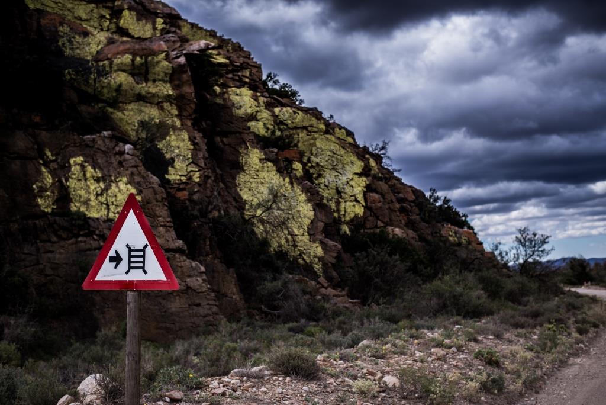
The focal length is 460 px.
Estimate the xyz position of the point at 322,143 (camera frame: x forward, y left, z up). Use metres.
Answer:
(25.00, -1.04, 3.18)

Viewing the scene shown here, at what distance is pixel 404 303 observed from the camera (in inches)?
647

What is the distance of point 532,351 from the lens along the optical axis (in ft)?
36.4

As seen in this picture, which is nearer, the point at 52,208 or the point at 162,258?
the point at 162,258

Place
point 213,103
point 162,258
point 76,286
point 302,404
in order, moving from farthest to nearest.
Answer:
point 213,103 > point 76,286 > point 302,404 > point 162,258

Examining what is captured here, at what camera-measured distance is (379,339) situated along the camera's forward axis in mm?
10812

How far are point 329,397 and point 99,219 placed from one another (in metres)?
10.2

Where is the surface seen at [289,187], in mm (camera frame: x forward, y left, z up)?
(21094, 607, 688)

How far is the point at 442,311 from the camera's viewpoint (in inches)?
606

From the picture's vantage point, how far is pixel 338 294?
17.9 metres

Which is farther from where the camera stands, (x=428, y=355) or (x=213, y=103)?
(x=213, y=103)

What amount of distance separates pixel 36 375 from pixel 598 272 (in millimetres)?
39658

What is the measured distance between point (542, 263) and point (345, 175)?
11.4m

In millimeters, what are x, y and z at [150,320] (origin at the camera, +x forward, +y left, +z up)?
(12898, 4250, -3276)

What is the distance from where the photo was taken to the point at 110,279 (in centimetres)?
406

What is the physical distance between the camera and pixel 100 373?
281 inches

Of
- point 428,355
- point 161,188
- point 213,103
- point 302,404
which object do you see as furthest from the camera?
point 213,103

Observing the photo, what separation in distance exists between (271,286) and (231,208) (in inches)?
164

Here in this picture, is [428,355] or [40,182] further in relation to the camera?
[40,182]

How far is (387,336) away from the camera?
11.3 m

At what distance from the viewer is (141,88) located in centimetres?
1788

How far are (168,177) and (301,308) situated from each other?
6738mm

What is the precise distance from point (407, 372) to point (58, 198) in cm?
1150
